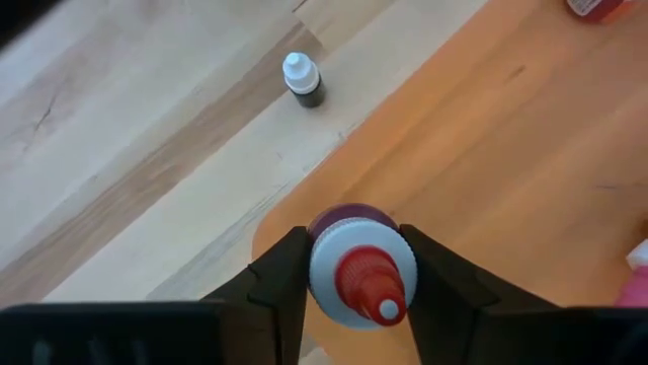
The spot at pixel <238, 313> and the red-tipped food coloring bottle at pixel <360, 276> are 0.035 m apart.
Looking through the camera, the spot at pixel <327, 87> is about 0.203 m away.
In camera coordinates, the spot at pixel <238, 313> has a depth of 0.044 m.
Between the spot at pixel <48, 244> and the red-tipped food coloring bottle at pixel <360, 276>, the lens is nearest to the red-tipped food coloring bottle at pixel <360, 276>.
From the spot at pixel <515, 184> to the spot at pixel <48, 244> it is 0.299 m.
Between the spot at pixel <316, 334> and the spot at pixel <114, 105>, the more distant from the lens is the spot at pixel <114, 105>.
